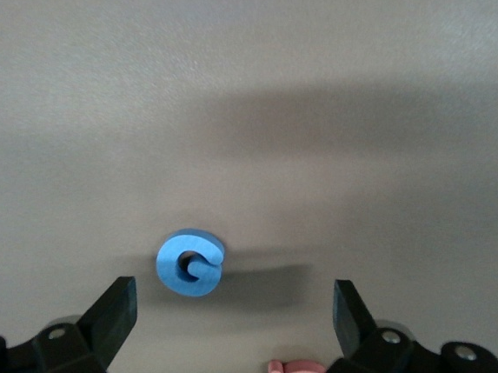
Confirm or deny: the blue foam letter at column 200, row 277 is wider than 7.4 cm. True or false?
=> False.
